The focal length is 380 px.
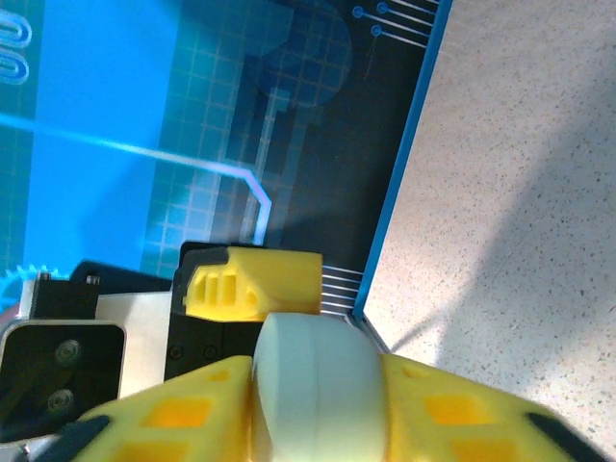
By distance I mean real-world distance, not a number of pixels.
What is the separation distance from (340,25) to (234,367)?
67.7 centimetres

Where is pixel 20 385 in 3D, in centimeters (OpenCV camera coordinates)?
(-10.2, 5.3, 13.2)

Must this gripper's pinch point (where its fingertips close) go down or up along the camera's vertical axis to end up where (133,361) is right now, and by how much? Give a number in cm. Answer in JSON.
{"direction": "down", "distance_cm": 2.2}

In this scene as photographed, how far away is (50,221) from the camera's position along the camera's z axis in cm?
63.7

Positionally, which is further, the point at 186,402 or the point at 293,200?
the point at 293,200

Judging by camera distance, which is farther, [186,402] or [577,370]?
[577,370]

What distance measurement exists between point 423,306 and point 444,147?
8.58 inches

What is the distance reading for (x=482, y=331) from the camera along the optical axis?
37.0cm

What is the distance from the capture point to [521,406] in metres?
0.065

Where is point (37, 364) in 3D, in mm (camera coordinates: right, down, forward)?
(-99, 47, 135)

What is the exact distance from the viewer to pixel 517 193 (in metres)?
0.363

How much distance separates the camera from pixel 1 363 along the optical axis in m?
0.128

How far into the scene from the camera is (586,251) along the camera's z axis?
0.279 m

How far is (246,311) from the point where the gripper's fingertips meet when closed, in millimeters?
35

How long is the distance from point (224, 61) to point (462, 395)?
65.9 cm

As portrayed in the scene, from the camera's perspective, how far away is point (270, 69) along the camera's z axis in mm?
636

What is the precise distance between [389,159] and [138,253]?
0.490 meters

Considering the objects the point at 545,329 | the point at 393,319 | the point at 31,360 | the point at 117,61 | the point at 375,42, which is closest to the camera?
the point at 31,360

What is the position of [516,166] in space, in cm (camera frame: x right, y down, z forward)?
(20.6, -6.8, 37.2)

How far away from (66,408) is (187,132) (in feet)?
1.853

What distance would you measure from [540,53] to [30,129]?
71.5cm

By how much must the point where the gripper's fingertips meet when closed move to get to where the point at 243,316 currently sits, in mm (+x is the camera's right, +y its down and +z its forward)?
(-23, -8, 28)

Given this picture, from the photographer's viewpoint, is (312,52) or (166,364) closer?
(166,364)

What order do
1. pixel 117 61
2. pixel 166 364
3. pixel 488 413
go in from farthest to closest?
pixel 117 61 → pixel 166 364 → pixel 488 413

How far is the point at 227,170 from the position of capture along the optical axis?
0.664m

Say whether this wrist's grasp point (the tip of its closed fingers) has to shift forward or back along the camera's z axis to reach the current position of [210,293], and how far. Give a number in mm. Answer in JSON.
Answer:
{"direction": "forward", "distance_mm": 46}

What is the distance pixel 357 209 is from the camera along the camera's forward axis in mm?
719
